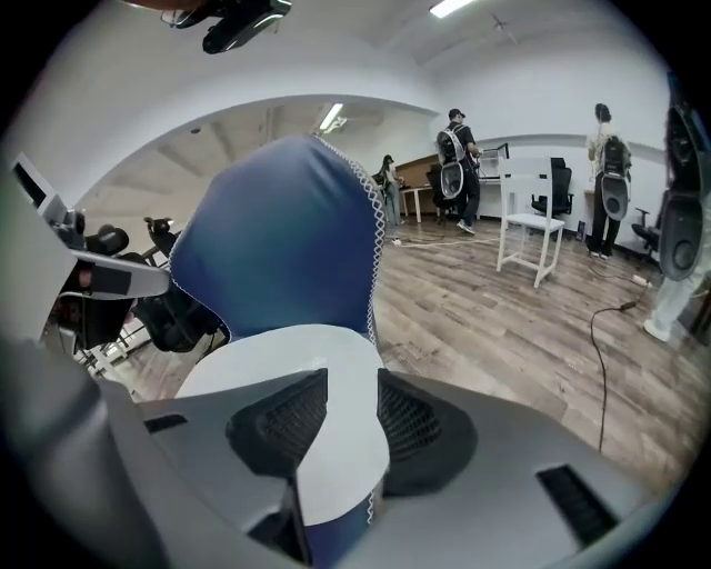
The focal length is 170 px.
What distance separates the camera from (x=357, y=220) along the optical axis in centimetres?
20.5

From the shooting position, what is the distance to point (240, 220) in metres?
0.24

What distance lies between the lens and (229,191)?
23.9cm

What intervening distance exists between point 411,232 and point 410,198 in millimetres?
2036

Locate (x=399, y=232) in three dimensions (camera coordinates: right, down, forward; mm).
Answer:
(768, -933, 2709)

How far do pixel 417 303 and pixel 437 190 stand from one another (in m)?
2.71

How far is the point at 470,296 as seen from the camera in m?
0.91

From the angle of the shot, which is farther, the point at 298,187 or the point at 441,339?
the point at 441,339

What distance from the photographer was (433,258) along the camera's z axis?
1509 millimetres

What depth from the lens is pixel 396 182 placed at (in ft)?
9.93

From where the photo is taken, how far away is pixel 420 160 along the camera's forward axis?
3025mm

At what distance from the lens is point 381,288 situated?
4.052 ft

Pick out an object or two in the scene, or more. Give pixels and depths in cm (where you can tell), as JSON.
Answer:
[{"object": "white chair", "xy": [531, 240]}, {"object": "cushion", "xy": [283, 245], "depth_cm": 24.3}]

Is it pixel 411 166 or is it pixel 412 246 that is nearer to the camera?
pixel 412 246

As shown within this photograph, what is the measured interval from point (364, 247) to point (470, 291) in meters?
1.04

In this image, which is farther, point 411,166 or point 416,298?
point 411,166

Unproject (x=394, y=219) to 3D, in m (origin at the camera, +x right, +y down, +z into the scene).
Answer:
(0.897, -1.504, 3.469)

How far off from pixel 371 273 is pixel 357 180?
130 mm
